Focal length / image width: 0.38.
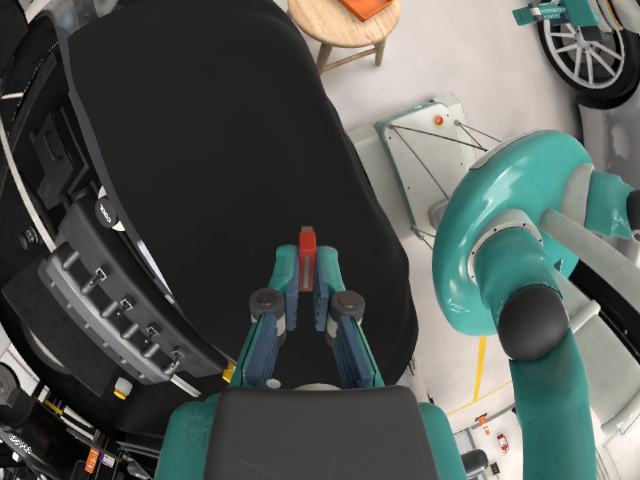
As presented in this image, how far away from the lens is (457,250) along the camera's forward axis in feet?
1.20

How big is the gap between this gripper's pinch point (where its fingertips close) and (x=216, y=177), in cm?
13.6

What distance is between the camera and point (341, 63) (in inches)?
26.86

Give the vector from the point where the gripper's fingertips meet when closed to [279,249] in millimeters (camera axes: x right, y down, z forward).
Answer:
(-15, -15, 0)

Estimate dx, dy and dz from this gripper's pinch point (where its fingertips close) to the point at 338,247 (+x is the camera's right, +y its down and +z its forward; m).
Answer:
(0.029, -0.012, 0.151)

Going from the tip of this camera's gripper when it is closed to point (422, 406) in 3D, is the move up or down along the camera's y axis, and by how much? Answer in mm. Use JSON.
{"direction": "down", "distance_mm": 21}

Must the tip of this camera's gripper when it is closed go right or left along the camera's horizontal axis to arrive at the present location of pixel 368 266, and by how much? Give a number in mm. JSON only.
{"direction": "right", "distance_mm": 73}

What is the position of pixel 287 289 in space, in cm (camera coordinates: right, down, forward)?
(-1.4, 2.2, 10.6)

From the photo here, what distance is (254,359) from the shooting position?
0.07 meters

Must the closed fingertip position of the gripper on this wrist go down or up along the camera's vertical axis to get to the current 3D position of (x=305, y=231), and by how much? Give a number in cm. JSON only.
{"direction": "up", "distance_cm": 2.6}

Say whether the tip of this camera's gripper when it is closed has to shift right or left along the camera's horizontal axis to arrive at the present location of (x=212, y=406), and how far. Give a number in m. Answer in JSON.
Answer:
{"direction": "left", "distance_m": 0.018}

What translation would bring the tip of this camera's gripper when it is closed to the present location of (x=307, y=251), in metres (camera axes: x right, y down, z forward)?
(0.001, -0.015, -0.006)

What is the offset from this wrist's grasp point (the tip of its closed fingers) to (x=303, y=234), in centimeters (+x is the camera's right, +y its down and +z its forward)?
(-0.2, -2.4, 0.8)

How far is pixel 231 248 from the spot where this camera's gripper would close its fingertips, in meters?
0.11

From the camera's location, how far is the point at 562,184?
1.008ft

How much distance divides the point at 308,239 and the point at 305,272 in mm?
19

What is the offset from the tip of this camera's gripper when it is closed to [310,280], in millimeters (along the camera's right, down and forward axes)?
(2, 2, 3)

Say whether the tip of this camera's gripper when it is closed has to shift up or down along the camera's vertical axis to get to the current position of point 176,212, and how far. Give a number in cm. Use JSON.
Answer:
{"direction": "up", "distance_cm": 4.5}
